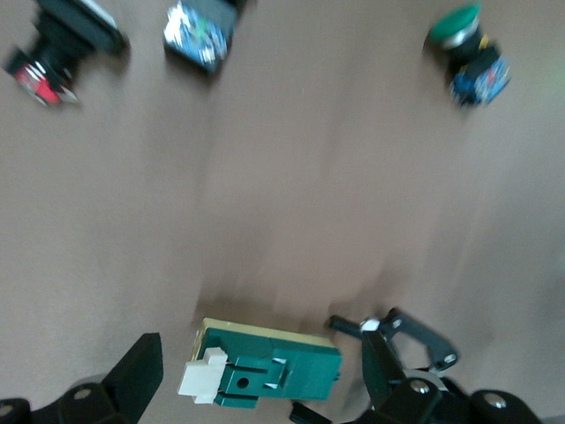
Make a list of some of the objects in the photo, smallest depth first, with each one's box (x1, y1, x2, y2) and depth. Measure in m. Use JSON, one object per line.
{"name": "blue black electronic component", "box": [163, 0, 245, 74], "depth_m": 0.205}
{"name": "green push button", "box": [430, 3, 481, 42], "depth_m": 0.267}

